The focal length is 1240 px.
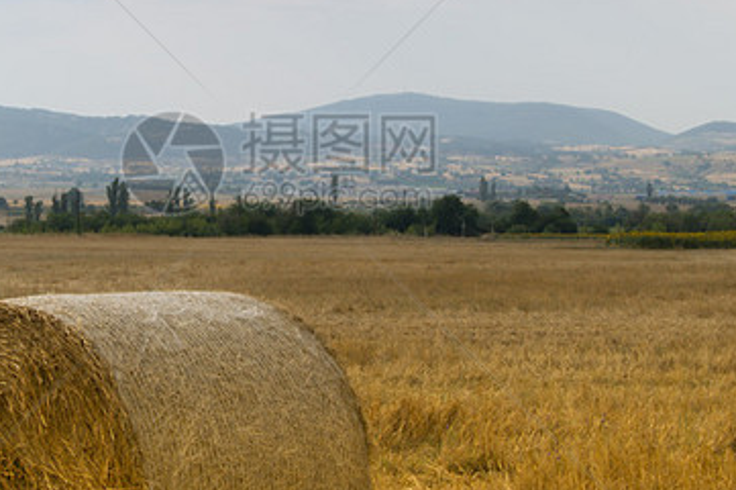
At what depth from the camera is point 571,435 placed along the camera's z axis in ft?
34.2

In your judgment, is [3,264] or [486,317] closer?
[486,317]

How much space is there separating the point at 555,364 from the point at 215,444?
36.1 feet

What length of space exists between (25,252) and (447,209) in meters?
31.3

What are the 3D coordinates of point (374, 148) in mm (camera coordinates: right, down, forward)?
(268, -4748, 60871)

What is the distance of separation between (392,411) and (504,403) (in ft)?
4.61

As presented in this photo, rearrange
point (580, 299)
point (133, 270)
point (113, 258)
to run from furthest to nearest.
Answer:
1. point (113, 258)
2. point (133, 270)
3. point (580, 299)

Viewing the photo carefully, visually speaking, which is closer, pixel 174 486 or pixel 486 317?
pixel 174 486

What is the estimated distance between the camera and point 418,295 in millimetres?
28868

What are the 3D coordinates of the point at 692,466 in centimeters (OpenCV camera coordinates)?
(217, 148, 866)

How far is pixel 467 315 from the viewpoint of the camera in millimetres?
24289

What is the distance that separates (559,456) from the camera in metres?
9.43

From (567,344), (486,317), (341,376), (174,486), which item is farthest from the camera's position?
(486,317)

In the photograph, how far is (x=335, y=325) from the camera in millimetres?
21036

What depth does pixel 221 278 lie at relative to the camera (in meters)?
34.9

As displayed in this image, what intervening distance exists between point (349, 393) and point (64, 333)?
157 centimetres

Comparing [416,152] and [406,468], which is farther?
[416,152]

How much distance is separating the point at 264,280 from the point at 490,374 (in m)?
18.8

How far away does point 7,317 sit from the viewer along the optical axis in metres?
6.15

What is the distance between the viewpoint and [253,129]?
146 feet

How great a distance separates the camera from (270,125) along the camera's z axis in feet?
149

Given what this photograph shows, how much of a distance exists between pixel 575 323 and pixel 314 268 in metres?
17.3

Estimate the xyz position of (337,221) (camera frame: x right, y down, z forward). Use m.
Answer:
(-1.87, -1.42, 74.62)
